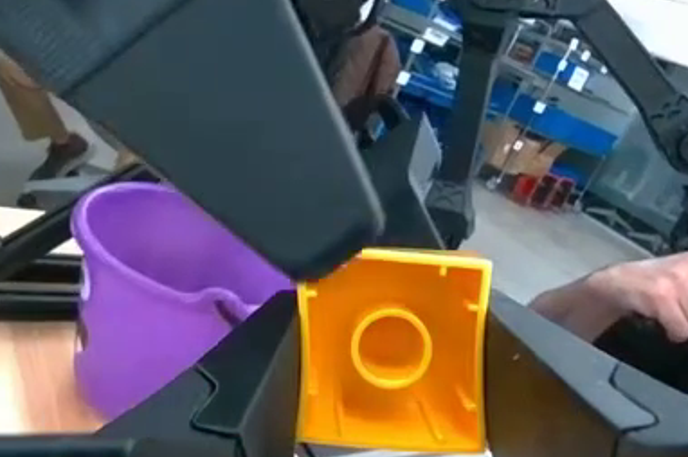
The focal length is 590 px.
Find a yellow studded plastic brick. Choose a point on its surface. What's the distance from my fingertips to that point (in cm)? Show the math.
Where the fingertips would meet: pixel (391, 321), depth ≈ 11.0 cm
Yellow studded plastic brick: pixel (391, 348), depth ≈ 10.0 cm
Forward = object depth − fingertip depth = 10.0 − 11.0 = -1.0 cm
Right of the fingertips ≈ -0.1 cm
Down from the fingertips ≈ 0.3 cm
Straight-line distance = √(forward² + right² + down²) = √((-1.0)² + (-0.1)² + 0.3²) = 1.0 cm
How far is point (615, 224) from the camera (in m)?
5.431
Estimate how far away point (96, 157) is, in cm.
245.0
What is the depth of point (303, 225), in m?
0.067
